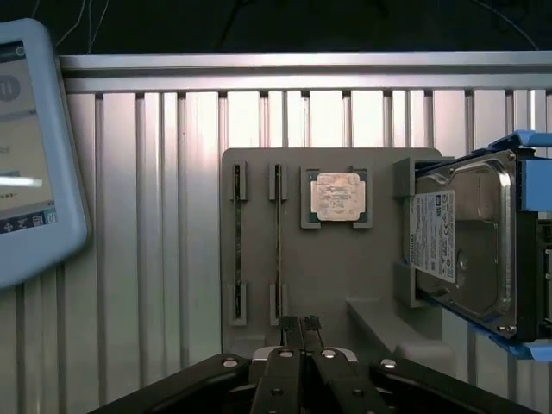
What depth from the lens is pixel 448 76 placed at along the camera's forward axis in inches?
12.96

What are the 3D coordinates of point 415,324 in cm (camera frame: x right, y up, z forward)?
(13.2, -10.7, 31.8)

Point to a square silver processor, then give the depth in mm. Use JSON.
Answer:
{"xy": [336, 197], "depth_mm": 305}

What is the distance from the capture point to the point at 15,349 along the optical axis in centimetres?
32.3

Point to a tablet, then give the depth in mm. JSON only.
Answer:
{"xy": [26, 155], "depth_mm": 293}

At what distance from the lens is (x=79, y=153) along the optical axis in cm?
32.4

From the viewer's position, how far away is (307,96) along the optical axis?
0.331 meters

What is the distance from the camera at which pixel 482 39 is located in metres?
1.162

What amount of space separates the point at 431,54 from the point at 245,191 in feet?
0.744

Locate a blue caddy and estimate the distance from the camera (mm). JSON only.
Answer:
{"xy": [536, 185], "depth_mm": 167}

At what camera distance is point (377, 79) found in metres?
0.328

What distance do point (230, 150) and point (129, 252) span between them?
0.449 ft

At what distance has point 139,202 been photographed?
1.069 feet

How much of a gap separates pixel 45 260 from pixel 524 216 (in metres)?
0.347

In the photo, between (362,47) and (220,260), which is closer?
(220,260)

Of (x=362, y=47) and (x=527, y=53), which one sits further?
(x=362, y=47)

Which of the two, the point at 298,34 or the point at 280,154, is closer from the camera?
the point at 280,154

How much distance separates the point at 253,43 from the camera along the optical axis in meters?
1.118

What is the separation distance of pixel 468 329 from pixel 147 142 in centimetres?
35.9

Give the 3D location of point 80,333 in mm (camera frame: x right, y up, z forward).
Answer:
(-187, -117, 323)
